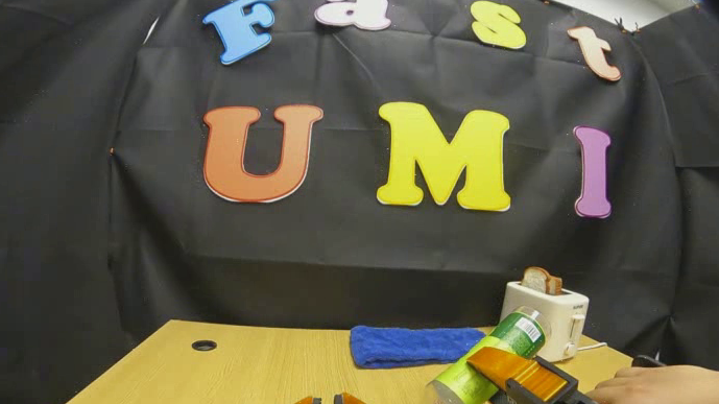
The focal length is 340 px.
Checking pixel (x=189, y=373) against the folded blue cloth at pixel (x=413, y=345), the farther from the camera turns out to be the folded blue cloth at pixel (x=413, y=345).
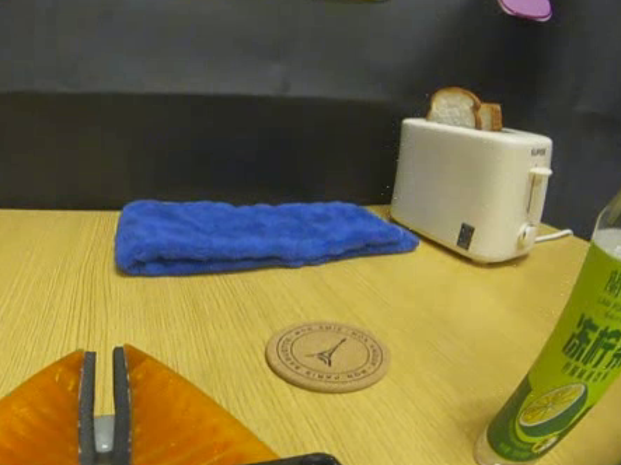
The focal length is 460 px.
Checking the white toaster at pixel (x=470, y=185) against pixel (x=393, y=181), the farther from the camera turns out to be pixel (x=393, y=181).
